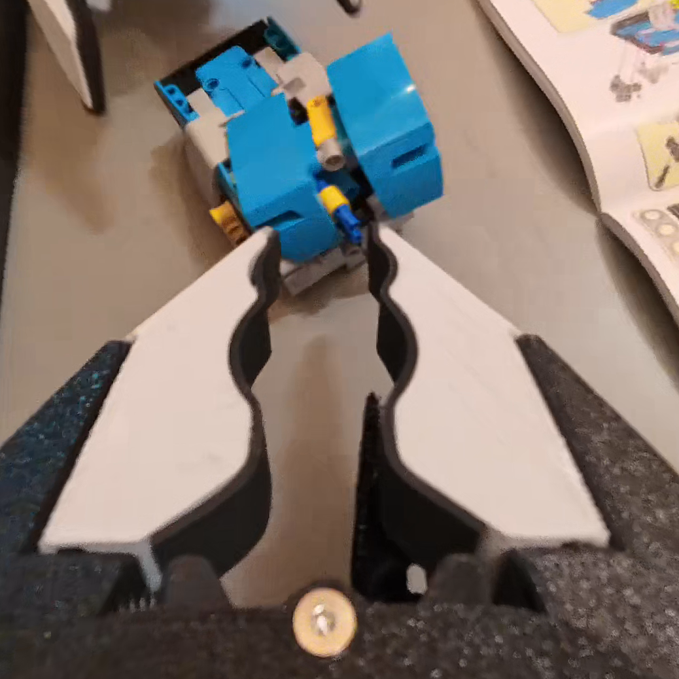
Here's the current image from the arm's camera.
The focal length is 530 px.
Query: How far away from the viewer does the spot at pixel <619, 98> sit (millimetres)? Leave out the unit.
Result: 191
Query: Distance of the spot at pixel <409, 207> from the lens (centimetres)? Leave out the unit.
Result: 17.2
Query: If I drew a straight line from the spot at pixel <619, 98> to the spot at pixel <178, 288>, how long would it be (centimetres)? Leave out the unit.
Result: 19.0
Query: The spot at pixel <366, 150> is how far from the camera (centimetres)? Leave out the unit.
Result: 15.1
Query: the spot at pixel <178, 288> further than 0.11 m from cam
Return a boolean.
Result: true
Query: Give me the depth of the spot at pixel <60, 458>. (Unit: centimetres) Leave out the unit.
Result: 7.4
